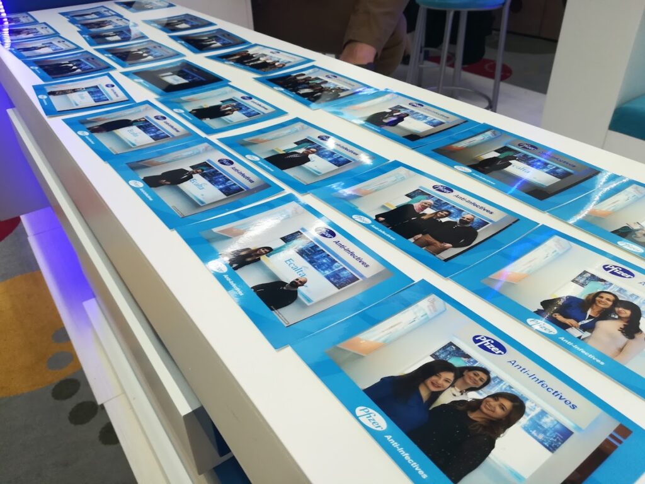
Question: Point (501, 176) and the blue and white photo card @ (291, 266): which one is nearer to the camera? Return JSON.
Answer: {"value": "blue and white photo card @ (291, 266)"}

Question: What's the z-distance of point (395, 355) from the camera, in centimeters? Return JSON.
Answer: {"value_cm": 59.4}

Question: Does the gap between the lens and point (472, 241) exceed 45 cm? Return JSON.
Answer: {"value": true}

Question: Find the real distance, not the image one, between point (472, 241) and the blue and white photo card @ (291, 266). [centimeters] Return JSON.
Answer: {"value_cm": 16.3}

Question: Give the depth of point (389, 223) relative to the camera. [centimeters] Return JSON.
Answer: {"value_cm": 72.4}

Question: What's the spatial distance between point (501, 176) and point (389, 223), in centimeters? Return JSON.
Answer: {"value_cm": 14.8}

